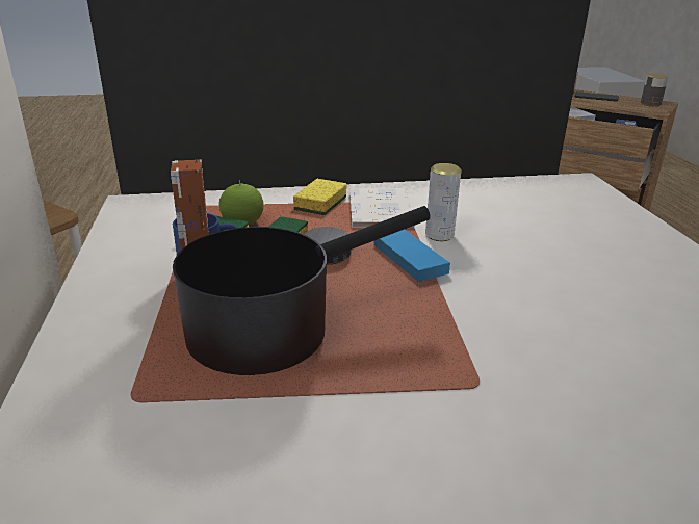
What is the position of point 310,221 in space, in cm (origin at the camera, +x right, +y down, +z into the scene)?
(-7.6, -7.8, 117.2)

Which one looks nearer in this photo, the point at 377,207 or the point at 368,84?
the point at 377,207

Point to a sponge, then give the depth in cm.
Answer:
(319, 197), 120.3 cm

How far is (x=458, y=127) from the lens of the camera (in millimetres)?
1521

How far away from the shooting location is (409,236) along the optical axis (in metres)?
1.07

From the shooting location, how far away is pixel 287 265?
0.90 metres

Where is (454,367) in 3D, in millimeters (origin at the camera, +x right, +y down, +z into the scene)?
(134, 136, 783)

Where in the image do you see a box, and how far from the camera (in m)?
[413,256], 1.005 m

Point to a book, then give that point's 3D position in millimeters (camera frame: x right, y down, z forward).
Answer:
(377, 205), at (55, -114, 1214)

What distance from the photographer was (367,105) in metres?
1.46

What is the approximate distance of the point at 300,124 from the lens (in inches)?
57.17

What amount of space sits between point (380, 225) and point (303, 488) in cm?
38.1

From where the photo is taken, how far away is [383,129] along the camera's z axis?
1.49 m

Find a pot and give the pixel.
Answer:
[262,271]

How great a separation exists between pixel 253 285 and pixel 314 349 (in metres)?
0.17

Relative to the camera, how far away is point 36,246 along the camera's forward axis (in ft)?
4.02

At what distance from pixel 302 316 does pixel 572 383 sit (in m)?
0.35

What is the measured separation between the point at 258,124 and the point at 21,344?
2.302 ft

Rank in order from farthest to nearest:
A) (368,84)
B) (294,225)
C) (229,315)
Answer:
(368,84)
(294,225)
(229,315)

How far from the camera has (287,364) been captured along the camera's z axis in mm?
771
